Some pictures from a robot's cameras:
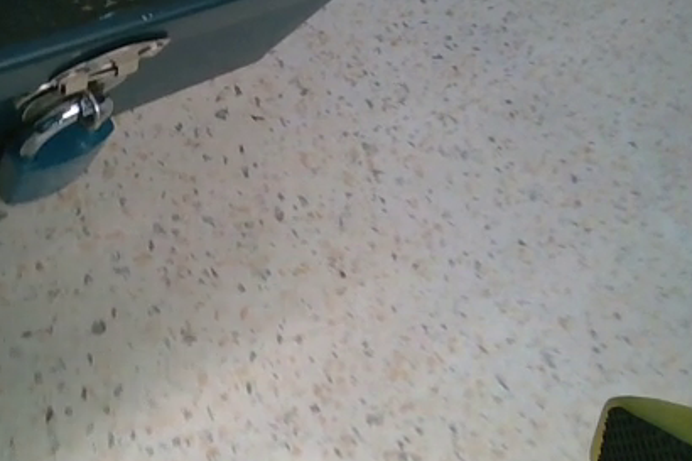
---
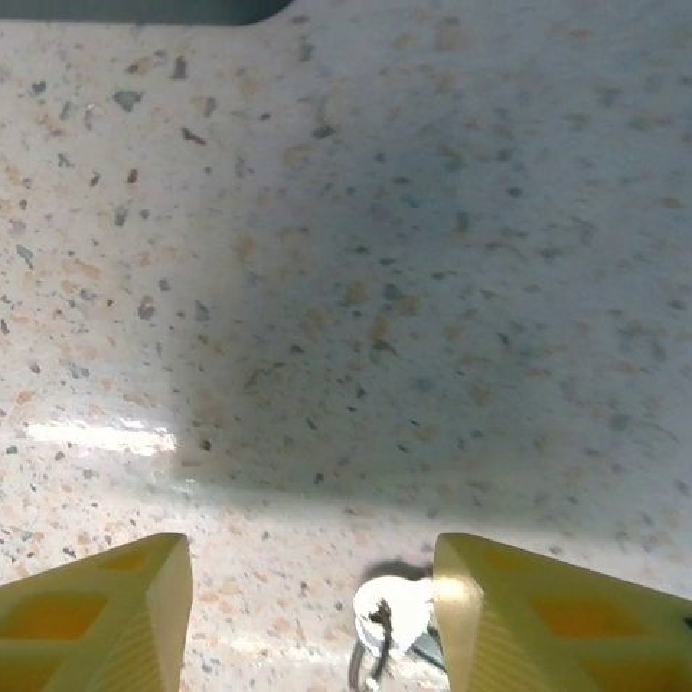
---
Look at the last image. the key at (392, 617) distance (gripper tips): 3.3cm
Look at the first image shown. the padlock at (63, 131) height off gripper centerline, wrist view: 2.0cm up
